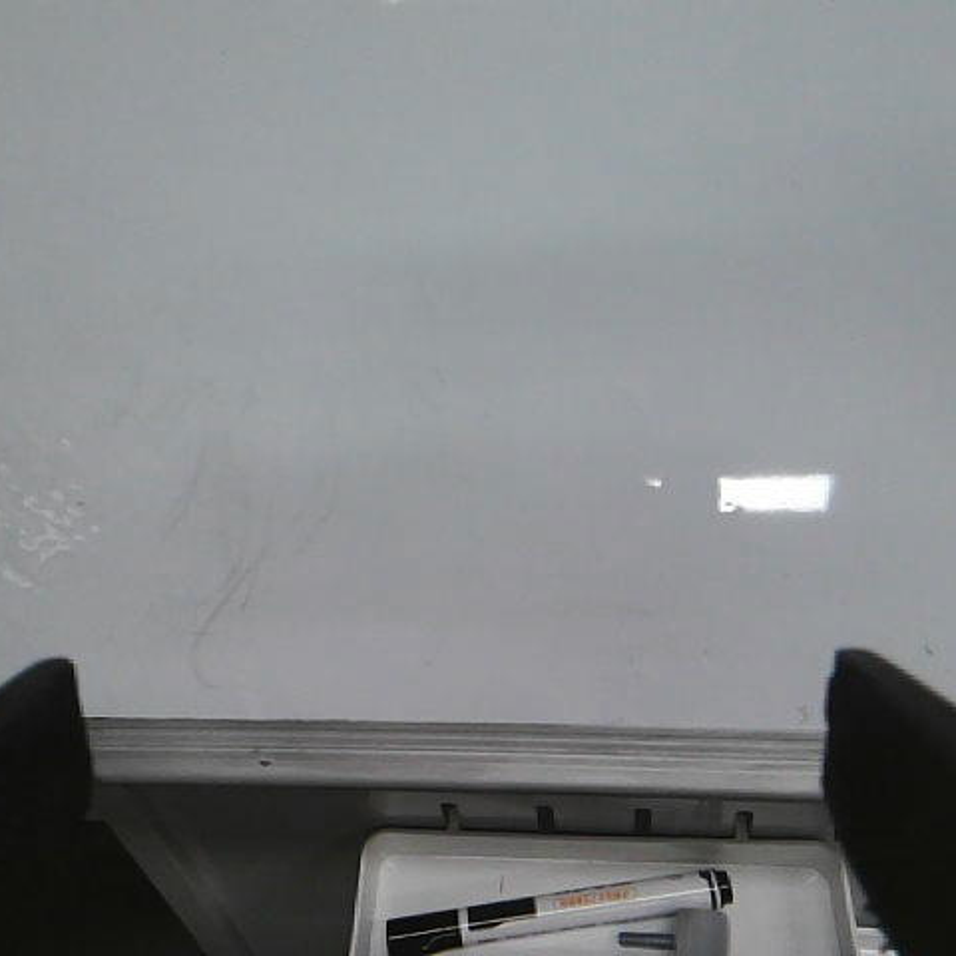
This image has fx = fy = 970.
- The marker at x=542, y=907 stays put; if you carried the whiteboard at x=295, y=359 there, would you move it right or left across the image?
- right
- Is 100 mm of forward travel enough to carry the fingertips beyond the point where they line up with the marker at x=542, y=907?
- nope
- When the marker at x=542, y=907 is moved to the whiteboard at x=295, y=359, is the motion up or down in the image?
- up
